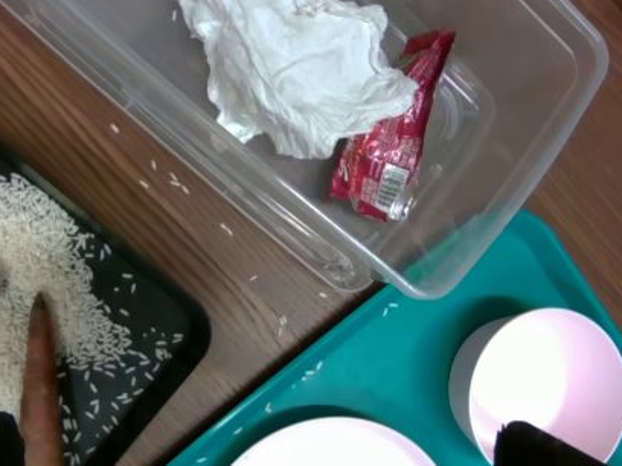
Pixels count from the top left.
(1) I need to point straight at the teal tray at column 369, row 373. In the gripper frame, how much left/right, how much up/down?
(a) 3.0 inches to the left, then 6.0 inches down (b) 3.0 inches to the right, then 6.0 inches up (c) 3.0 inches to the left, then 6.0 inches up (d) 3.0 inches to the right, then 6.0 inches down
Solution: d
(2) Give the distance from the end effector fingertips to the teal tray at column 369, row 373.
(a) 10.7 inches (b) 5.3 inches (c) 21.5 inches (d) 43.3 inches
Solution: a
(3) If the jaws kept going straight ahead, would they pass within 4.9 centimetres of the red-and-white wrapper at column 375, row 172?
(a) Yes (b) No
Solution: b
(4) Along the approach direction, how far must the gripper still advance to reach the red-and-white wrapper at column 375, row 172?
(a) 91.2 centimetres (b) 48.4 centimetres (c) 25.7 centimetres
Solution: c
